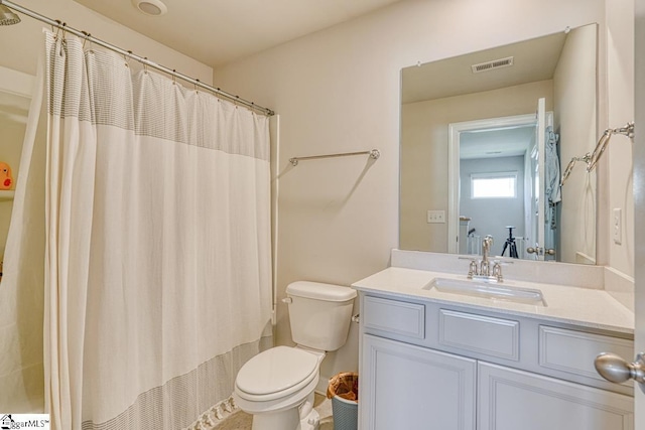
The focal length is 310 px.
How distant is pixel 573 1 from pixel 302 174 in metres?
1.64

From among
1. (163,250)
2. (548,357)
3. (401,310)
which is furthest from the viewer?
(163,250)

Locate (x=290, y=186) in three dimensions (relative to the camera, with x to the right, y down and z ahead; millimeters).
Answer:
(-230, -204, 2221)

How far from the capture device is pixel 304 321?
1896mm

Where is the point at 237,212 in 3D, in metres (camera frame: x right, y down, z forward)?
(-0.55, -0.01, 1.99)

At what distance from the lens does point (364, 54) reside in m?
1.90

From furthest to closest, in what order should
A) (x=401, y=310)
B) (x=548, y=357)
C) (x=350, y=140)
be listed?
1. (x=350, y=140)
2. (x=401, y=310)
3. (x=548, y=357)

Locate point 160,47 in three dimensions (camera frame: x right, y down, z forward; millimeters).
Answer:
(-1170, -1210, 2219)

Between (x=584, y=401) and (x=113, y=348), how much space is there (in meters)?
1.81

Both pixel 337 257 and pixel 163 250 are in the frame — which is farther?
pixel 337 257

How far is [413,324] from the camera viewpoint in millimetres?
1241

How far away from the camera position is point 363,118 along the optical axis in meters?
1.90

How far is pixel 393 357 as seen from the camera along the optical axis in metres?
1.29

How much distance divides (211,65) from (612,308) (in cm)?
291

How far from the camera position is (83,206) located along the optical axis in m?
1.28

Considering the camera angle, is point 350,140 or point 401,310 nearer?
point 401,310

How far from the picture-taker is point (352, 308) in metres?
1.90

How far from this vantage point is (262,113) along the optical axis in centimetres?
229

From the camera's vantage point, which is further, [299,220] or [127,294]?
[299,220]

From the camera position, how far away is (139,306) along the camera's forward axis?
1.50 meters

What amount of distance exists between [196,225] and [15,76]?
1145 millimetres

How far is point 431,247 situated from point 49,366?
180cm

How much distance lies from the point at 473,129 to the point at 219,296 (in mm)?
1739
